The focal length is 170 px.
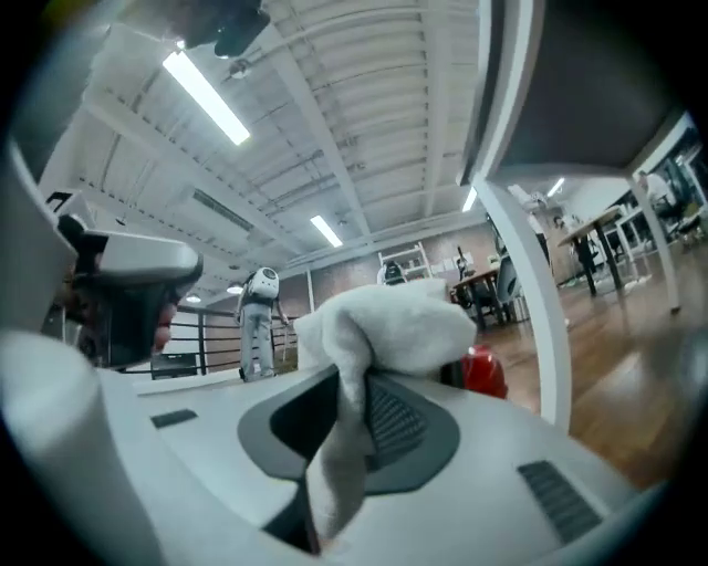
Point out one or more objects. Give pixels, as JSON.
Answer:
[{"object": "extinguisher", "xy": [483, 370]}, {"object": "cloth", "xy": [381, 321]}]

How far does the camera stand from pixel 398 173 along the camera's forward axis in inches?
108.42

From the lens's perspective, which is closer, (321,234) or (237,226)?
(237,226)

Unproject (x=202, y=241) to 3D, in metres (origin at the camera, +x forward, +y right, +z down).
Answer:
(3.158, -3.677, -0.964)

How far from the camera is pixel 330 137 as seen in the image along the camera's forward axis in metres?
1.699

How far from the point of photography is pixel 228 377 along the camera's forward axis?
175.7 cm

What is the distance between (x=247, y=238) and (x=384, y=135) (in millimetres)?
3296

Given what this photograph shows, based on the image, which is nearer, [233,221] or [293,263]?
[233,221]

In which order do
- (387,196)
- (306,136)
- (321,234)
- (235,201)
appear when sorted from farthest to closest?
(321,234), (387,196), (235,201), (306,136)

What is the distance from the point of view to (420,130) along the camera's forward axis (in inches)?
76.75

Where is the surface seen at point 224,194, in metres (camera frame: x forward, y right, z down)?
(2.111, -2.121, -1.415)

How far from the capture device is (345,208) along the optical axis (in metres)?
3.447

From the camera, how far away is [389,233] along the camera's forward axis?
408.1 cm

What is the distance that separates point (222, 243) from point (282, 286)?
2.052 meters

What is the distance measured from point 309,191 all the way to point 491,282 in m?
3.258

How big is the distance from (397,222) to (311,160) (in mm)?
2771

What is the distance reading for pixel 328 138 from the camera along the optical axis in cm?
170.2

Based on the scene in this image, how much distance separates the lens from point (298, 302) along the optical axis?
14.944ft
